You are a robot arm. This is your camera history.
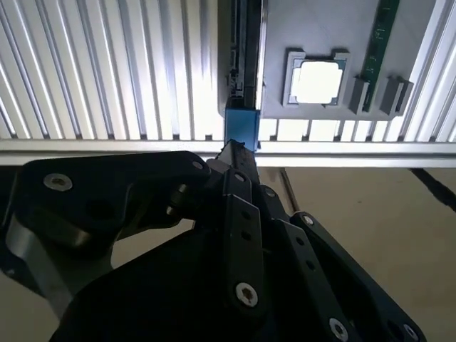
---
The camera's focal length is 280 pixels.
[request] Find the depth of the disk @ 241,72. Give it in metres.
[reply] 0.16 m
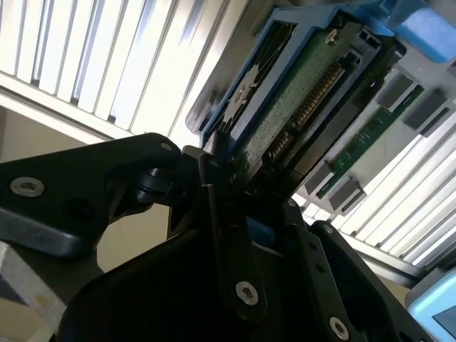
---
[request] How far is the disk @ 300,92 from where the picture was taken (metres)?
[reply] 0.10 m
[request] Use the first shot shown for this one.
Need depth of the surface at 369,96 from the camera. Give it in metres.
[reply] 0.29 m
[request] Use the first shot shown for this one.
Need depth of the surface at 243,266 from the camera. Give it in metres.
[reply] 0.07 m
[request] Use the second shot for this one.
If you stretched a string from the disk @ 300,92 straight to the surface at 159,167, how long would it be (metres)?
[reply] 0.06 m
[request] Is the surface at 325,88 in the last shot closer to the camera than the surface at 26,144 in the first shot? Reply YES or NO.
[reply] YES
